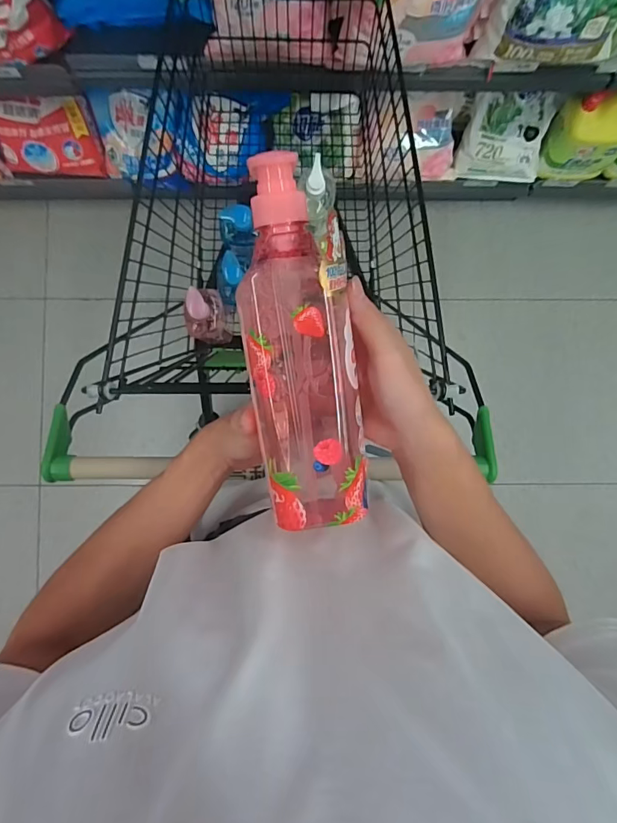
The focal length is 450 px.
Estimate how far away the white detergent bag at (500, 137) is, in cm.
127.7
